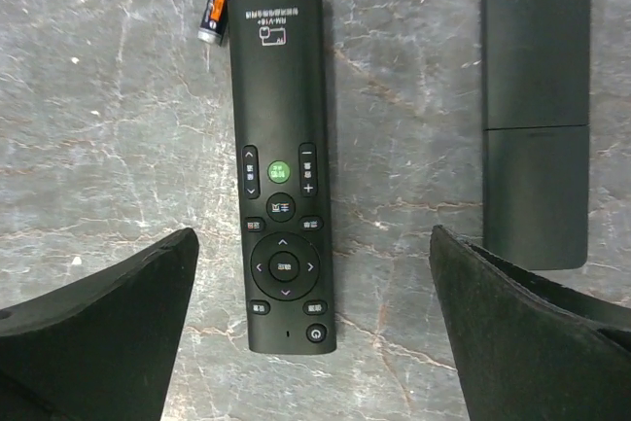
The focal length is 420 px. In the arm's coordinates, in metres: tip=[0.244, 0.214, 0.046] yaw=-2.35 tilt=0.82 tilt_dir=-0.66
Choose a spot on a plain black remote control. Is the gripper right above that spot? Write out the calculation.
Plain black remote control: at (537, 100)
Where the gripper would land: (320, 225)
Gap right in the picture ≈ 0.084 m
Gap up in the picture ≈ 0.050 m
Picture right, in the arm's axes = (cos(yaw), sin(yaw)) = (cos(-2.35), sin(-2.35)) = (-0.703, -0.711)
Picture up, in the arm's axes = (-sin(yaw), cos(yaw)) = (0.711, -0.703)
Move = gap right × picture right + gap up × picture up = 0.084 × (-0.703, -0.711) + 0.050 × (0.711, -0.703) = (-0.024, -0.095) m
Goal = tip + move = (0.244, 0.214) + (-0.024, -0.095) = (0.220, 0.119) m
Length of the move = √((-0.024)² + (-0.095)²) = 0.098 m
Lined up (within 0.02 m)? 0.098 ≥ 0.02, so no
